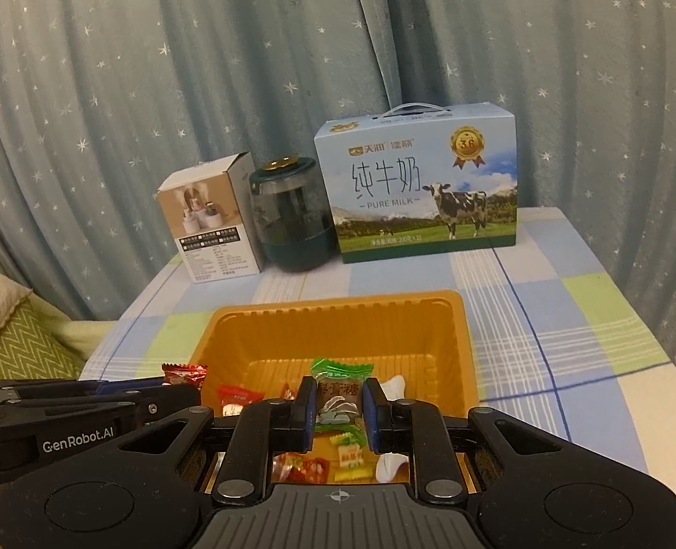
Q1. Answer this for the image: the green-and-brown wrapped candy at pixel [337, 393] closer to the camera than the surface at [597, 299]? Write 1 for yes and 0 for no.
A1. 1

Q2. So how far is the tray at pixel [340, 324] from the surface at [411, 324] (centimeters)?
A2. 7.3 cm

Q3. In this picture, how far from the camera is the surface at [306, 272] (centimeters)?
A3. 55.4 cm

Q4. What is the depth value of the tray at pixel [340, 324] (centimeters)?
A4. 36.5 cm

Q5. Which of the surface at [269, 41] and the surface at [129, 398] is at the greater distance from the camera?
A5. The surface at [269, 41]

